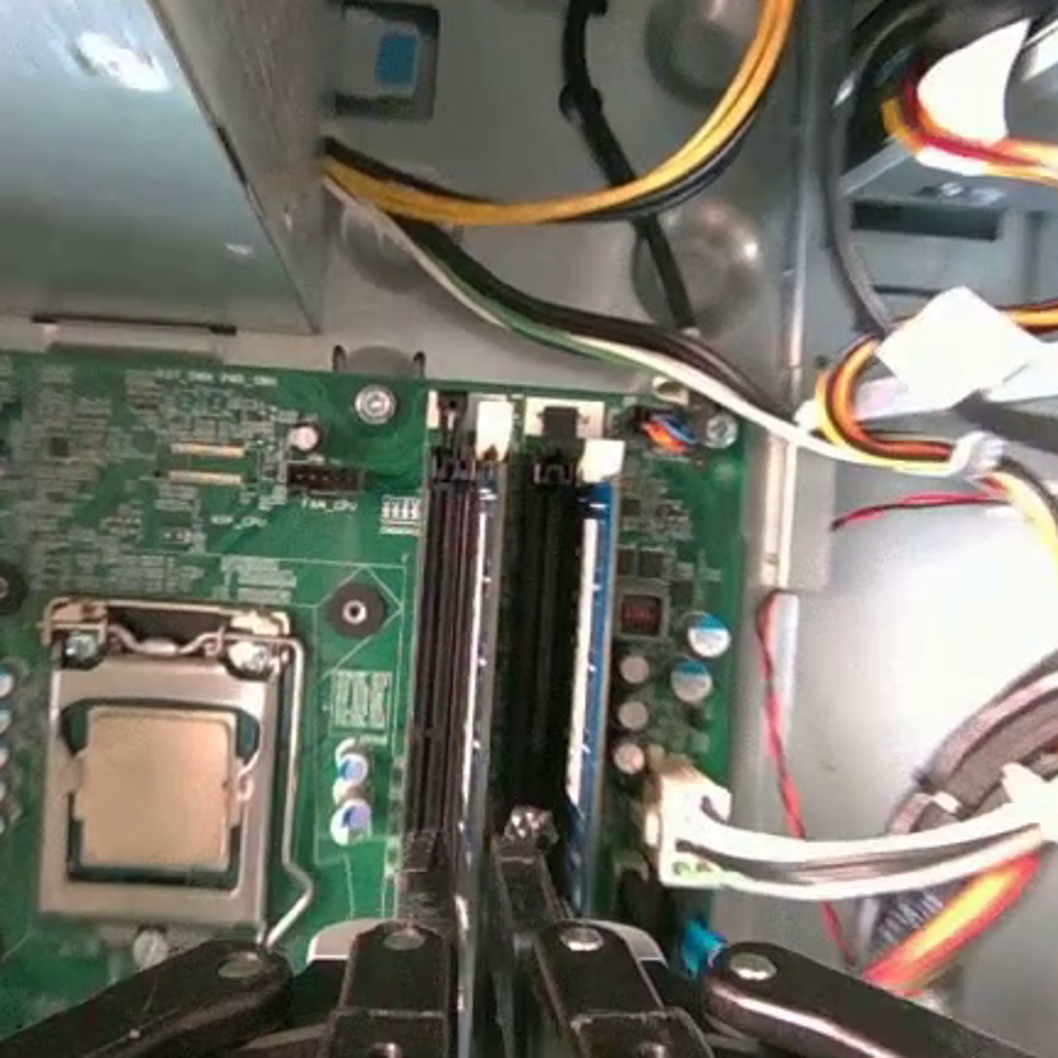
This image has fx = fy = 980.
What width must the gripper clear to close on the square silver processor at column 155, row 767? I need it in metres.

roughly 0.033 metres

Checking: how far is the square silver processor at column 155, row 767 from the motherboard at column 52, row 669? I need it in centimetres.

roughly 3.0 centimetres

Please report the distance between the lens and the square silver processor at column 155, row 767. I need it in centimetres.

roughly 19.8 centimetres

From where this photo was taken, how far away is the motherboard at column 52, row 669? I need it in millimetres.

roughly 201 millimetres

